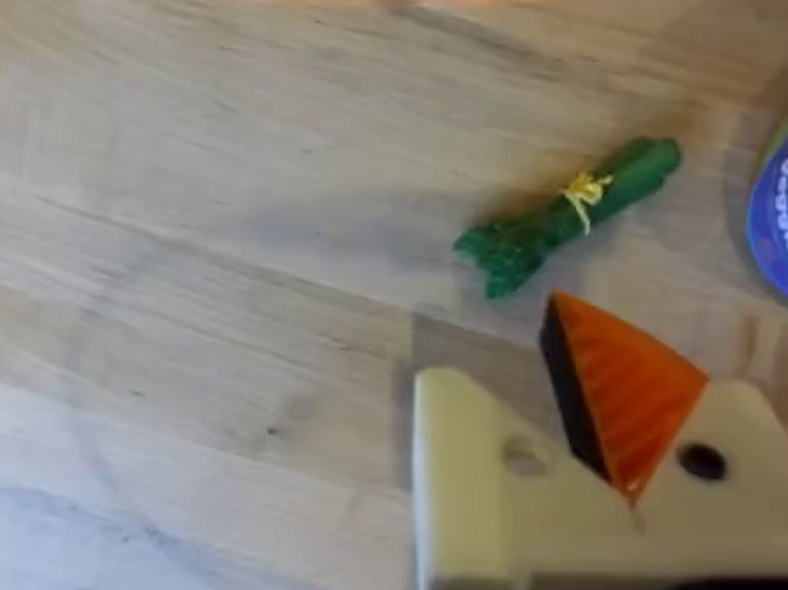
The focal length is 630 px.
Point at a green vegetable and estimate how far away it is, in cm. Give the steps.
Position in the image: (570, 216)
Endpoints: (479, 268), (672, 139)
Span in the image = sqrt((672 - 479)**2 + (268 - 139)**2) = 232 px
Physical span ~ 11.0 cm
Depth = focal length * physical span / span in the image = 630 * 11.0 / 232 = 29.9 cm
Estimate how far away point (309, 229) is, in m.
0.314
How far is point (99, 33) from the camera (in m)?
0.326
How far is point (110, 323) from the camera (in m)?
0.315
